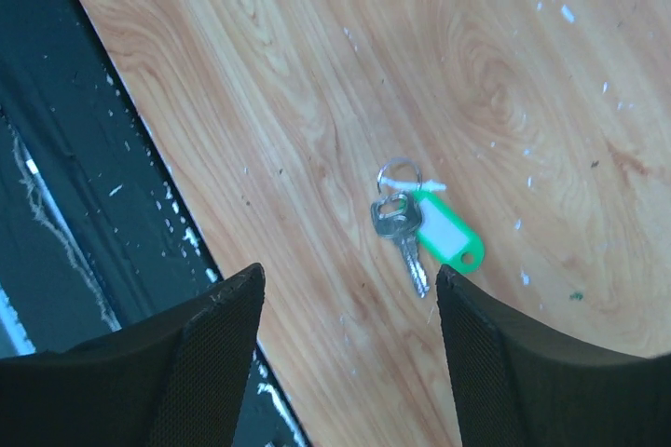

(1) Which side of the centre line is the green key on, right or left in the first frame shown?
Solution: Right
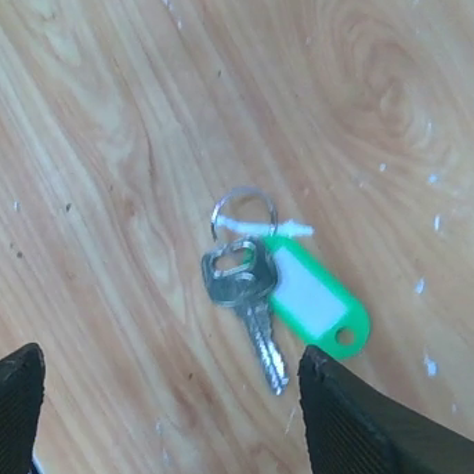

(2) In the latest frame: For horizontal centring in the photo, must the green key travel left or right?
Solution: Left
